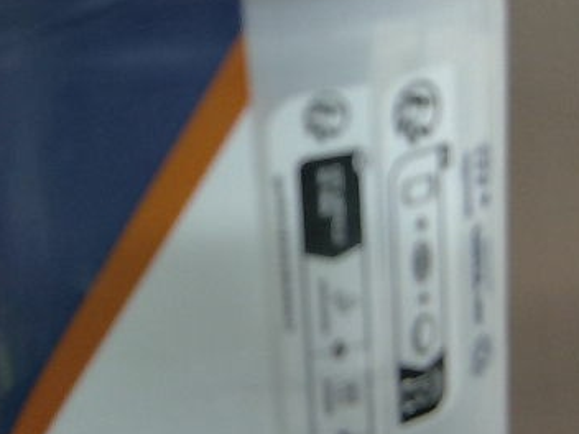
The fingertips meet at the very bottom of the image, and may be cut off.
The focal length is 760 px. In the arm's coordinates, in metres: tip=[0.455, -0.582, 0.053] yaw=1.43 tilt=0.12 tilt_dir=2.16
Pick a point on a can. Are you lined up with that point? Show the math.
Can: at (214, 46)
Going straight down, the gripper lands at: (208, 349)
Gap right in the image ≈ -0.014 m
Gap up in the image ≈ 0.071 m
Image right, in the arm's axes = (cos(yaw), sin(yaw)) = (cos(1.43), sin(1.43)) = (0.140, 0.990)
Image up, in the arm's axes = (-sin(yaw), cos(yaw)) = (-0.990, 0.140)
Move = gap right * image right + gap up * image up = -0.014 * (0.140, 0.990) + 0.071 * (-0.990, 0.140) = (-0.072, -0.004) m
Target = tip + move = (0.455, -0.582) + (-0.072, -0.004) = (0.383, -0.586) m
Distance to move = sqrt((-0.072)^2 + (-0.004)^2) = 0.072 m
Lined up (within 0.02 m)? 0.072 >= 0.02, so no
